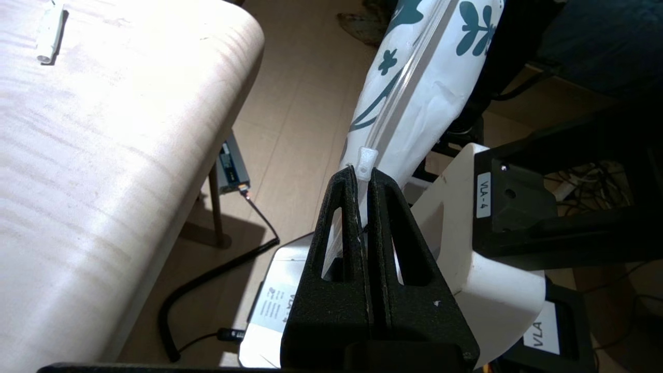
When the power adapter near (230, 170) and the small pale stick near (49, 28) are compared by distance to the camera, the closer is the small pale stick.
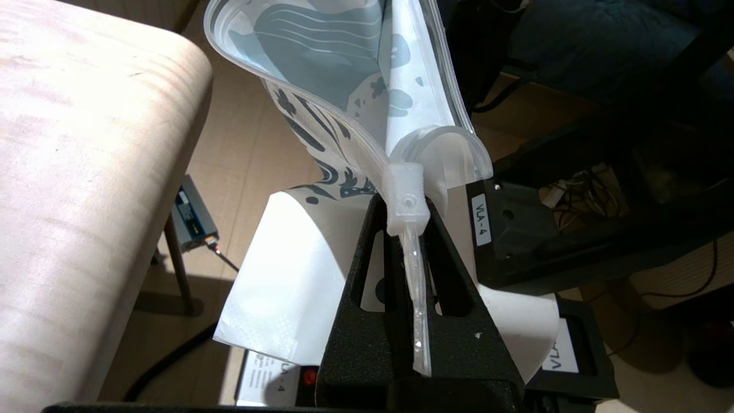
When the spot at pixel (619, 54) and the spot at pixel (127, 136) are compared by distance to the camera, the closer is the spot at pixel (127, 136).
